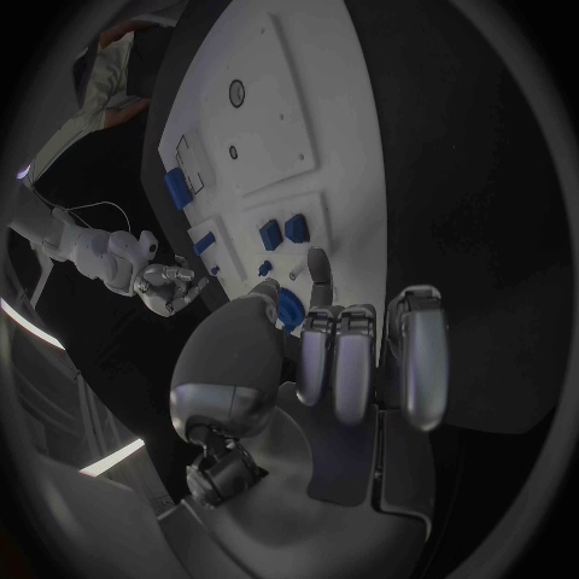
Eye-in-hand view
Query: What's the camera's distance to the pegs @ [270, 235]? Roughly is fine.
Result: 16 cm
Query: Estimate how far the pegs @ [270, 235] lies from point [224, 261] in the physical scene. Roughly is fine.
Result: 15 cm
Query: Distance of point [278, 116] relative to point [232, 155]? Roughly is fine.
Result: 7 cm
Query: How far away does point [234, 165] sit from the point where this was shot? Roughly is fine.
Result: 15 cm
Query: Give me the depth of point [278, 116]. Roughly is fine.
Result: 10 cm
